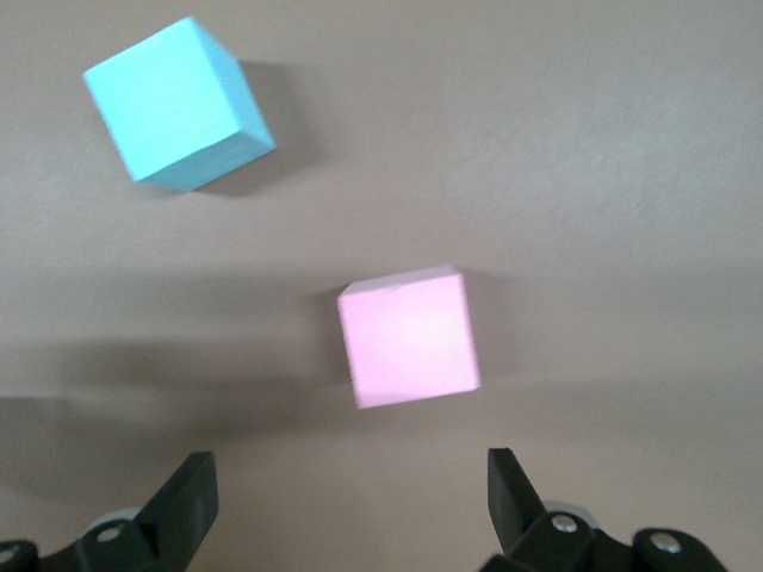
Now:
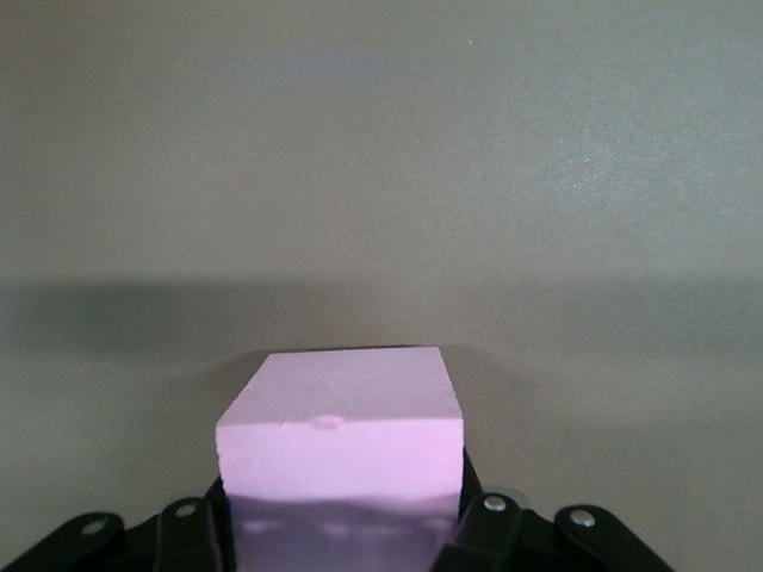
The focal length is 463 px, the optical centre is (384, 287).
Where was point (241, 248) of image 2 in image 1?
[9, 356]
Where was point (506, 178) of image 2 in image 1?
[154, 318]
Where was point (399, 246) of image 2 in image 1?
[99, 356]
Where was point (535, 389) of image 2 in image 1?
[183, 439]
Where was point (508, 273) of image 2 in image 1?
[161, 372]
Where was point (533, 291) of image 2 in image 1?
[176, 383]
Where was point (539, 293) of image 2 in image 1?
[179, 384]
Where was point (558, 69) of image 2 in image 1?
[178, 257]
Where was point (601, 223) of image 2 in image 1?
[210, 344]
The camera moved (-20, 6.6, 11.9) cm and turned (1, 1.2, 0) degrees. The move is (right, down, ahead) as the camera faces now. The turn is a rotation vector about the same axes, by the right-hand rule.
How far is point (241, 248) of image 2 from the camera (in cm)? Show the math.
Same point in image 1: (9, 356)
Lens distortion: small
Without the rotation = (9, 356) rotated by (-1, -1.2, 0) degrees = (-8, 366)
Parallax in x = -8 - 241 = -249 px
Pixels from centre = -8 - 384 = -392 px
Depth = (focal length * move right - pixels from centre * move ahead) / parallax = (463 * (-20) - (-392) * 11.9) / (-249) = (-9260 - (-4664.8)) / (-249) = -4595.2 / (-249) = 18.5 cm
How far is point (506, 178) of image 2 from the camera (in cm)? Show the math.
Same point in image 1: (154, 318)
Lens distortion: small
Without the rotation = (154, 318) rotated by (-1, -1.2, 0) degrees = (141, 327)
Parallax in x = 141 - 506 = -365 px
Pixels from centre = 141 - 384 = -243 px
Depth = (focal length * move right - pixels from centre * move ahead) / parallax = (463 * (-20) - (-243) * 11.9) / (-365) = (-9260 - (-2891.7)) / (-365) = -6368.3 / (-365) = 17.4 cm
